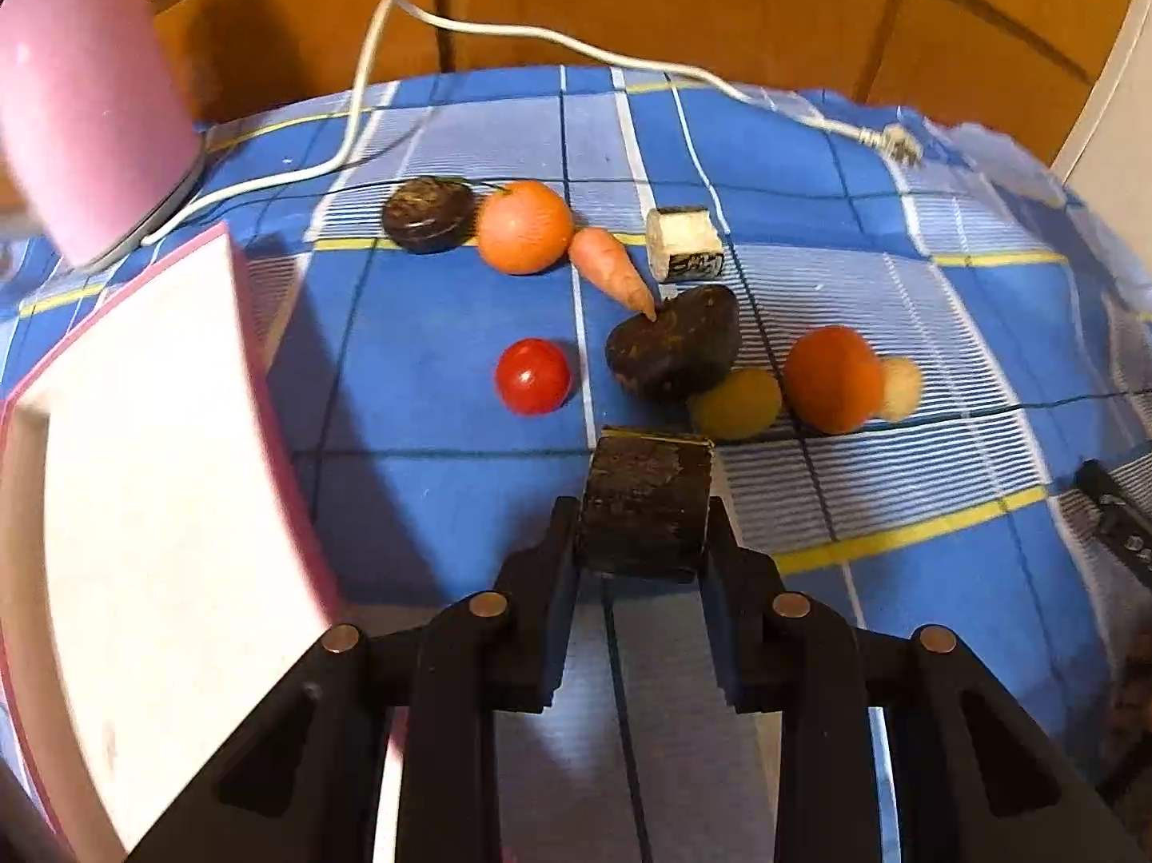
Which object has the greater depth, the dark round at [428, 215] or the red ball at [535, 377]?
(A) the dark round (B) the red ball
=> (A)
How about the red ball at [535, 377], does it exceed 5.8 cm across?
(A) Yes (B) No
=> (B)
